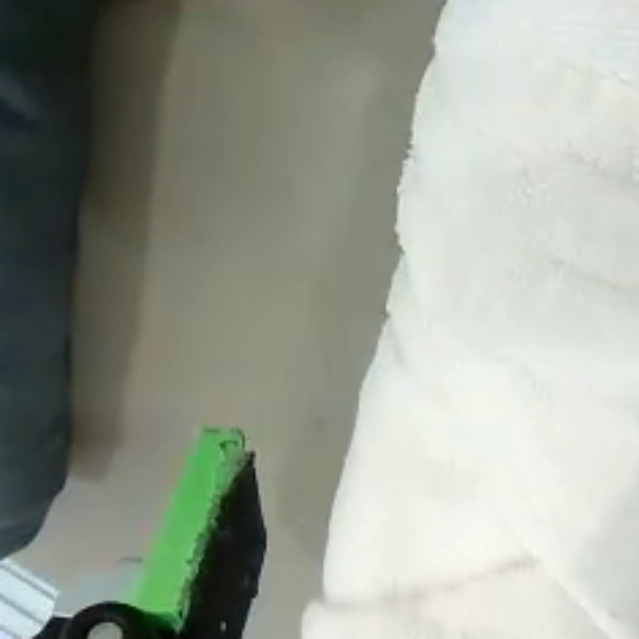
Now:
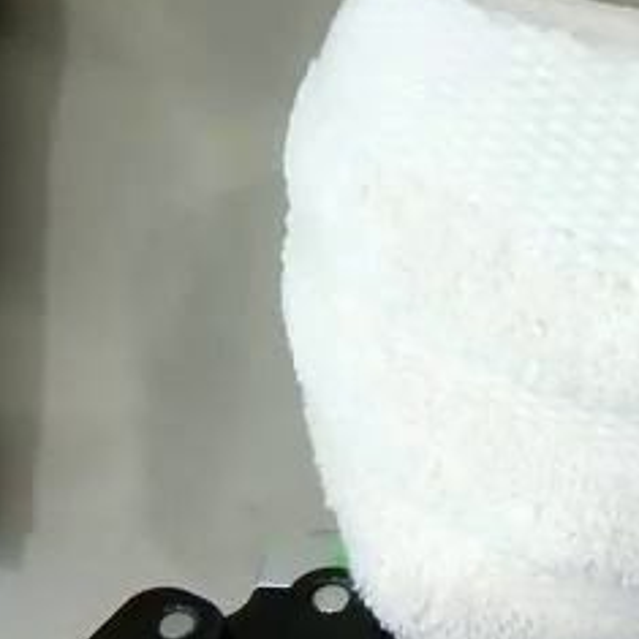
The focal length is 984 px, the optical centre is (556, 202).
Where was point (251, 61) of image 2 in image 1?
[336, 23]
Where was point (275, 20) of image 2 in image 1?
out of view
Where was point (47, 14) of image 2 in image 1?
out of view
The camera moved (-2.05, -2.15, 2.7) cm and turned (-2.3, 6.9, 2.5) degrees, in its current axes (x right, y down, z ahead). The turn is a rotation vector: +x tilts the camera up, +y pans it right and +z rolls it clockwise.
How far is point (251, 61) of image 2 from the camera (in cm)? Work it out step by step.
Same point in image 1: (336, 23)
Lens distortion: too large to triangulate
Estimated depth: about 21.2 cm
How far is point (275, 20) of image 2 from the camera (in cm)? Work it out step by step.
Same point in image 1: out of view, so can't triangulate
Estimated depth: about 20.9 cm
